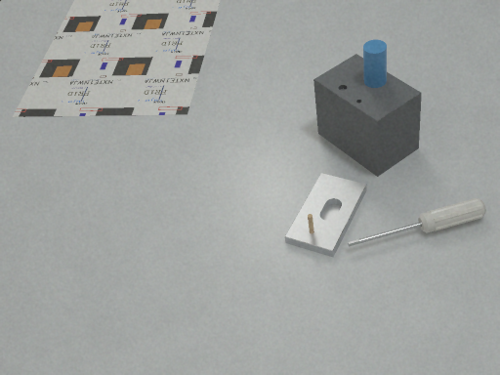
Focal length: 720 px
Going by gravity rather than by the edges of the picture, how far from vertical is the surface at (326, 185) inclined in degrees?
90
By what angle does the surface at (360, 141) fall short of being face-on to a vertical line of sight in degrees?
90
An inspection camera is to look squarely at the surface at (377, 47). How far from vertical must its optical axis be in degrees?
1
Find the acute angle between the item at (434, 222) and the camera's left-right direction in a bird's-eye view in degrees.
14
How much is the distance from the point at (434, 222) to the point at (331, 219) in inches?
3.6
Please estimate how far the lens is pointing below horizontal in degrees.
46
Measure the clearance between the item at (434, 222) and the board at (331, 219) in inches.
0.4
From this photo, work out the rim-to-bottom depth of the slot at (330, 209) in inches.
0.3
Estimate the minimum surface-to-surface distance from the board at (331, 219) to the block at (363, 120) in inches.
0.8
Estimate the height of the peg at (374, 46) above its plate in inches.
1.6
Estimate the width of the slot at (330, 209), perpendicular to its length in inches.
0.6
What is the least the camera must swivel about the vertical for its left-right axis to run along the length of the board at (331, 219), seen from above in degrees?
64
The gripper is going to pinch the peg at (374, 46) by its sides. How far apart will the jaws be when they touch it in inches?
0.8
